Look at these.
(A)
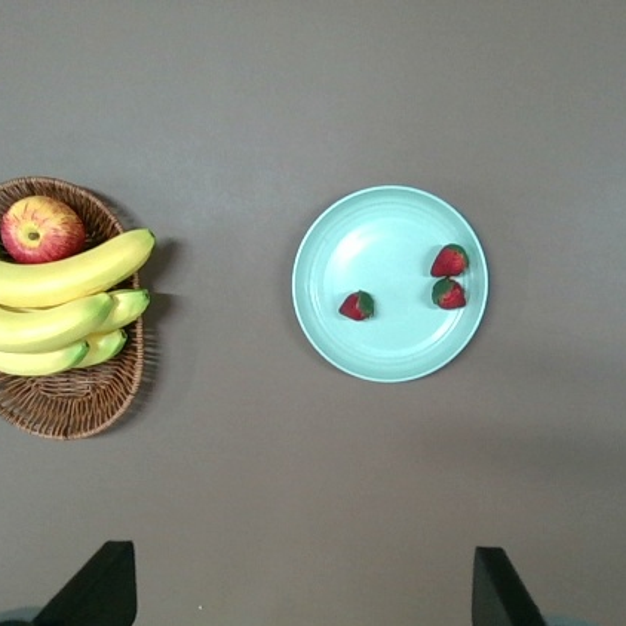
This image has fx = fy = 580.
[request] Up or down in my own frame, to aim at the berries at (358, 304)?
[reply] Up
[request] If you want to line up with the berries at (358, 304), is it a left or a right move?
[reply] Right
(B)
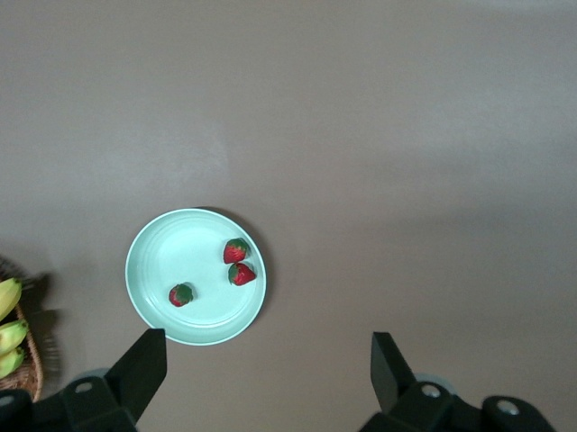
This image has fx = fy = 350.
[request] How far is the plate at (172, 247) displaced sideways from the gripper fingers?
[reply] Left 15.9cm
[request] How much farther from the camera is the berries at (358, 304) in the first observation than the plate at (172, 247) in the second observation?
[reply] 8.3cm
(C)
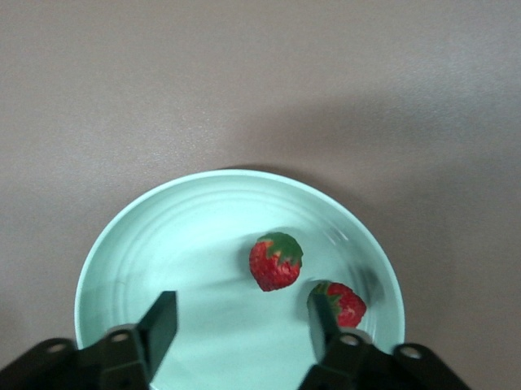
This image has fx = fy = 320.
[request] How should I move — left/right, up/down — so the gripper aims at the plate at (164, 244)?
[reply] Left 5.3cm, then up 2.9cm
